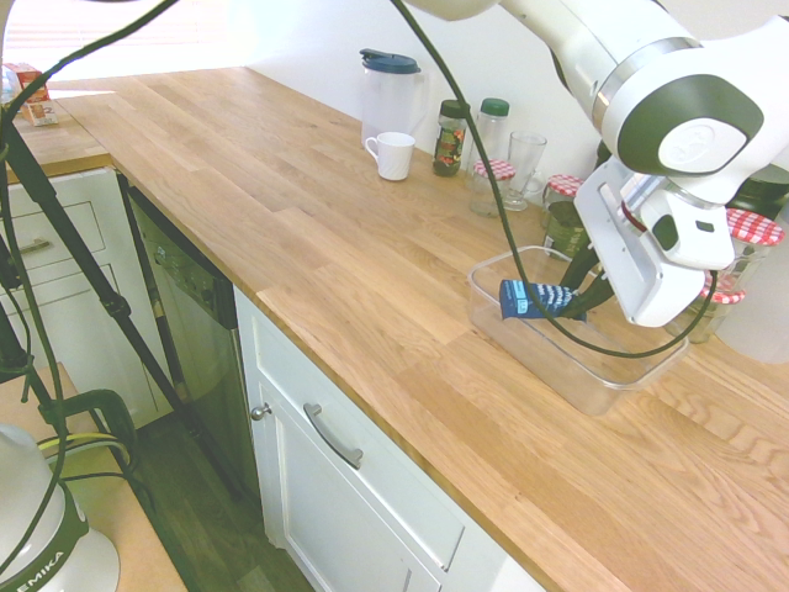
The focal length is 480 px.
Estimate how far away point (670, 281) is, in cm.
43.6
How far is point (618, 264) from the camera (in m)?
0.507
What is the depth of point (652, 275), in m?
0.461
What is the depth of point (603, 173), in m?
0.552
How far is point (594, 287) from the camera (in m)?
0.548
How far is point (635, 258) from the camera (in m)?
0.485
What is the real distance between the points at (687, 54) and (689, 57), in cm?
0.4
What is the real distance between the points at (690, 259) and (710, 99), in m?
0.143
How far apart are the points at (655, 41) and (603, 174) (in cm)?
20.3
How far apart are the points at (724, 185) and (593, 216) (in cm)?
15.0
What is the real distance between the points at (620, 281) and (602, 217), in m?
0.085
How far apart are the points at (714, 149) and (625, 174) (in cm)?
15.9
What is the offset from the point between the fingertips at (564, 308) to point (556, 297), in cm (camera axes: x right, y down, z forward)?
-0.9, -1.4, 0.0
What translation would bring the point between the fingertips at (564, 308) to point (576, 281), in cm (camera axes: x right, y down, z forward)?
0.7, -3.4, -2.3
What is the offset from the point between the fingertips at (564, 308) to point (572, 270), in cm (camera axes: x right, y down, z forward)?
0.2, -4.8, -2.4
